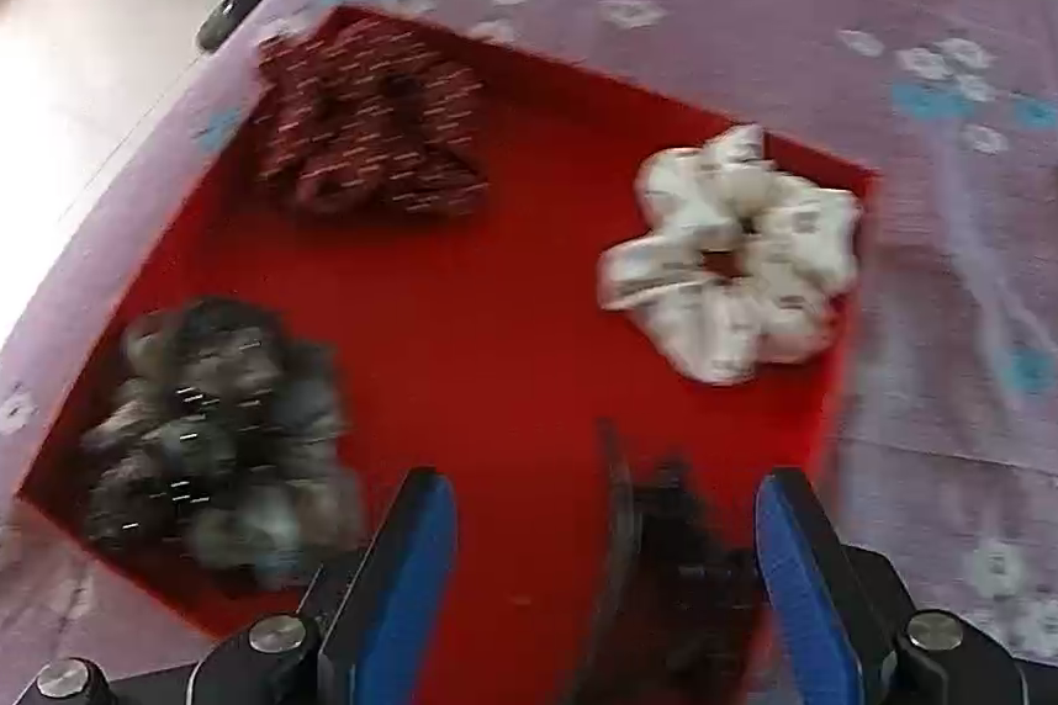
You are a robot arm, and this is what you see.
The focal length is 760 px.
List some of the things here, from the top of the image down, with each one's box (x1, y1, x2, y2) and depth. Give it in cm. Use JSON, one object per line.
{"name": "dark red scrunchie", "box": [254, 18, 486, 214], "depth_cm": 26.1}
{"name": "white scrunchie", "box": [598, 126, 859, 385], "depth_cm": 25.9}

